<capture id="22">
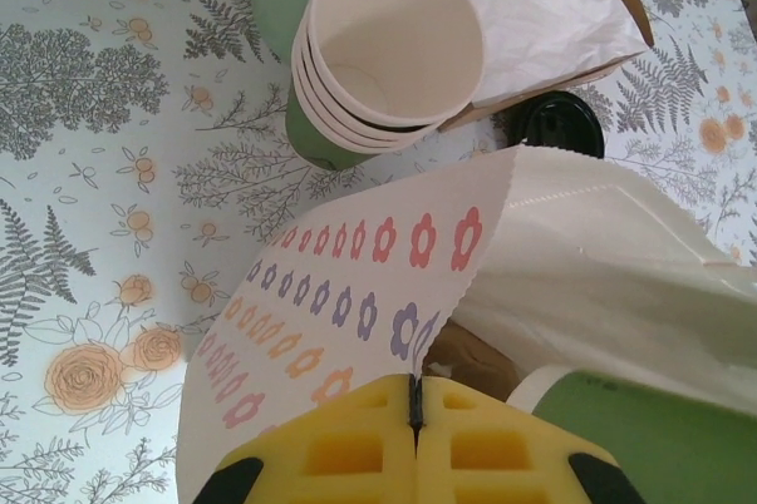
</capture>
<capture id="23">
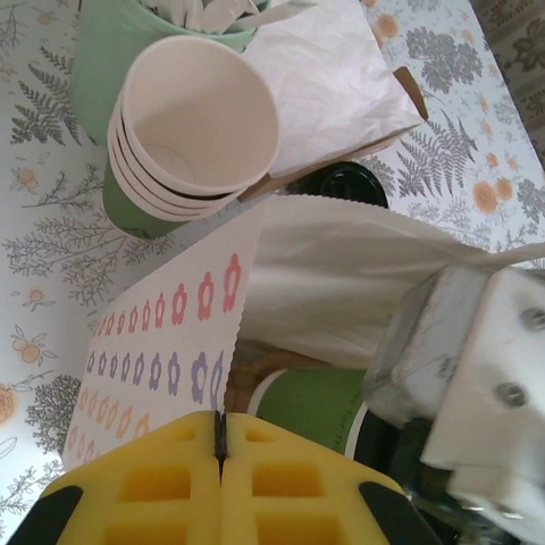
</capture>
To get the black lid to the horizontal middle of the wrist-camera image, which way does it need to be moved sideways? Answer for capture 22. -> left
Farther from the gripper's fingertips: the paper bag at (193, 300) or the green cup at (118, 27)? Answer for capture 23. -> green cup
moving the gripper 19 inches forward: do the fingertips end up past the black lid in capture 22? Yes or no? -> Yes.
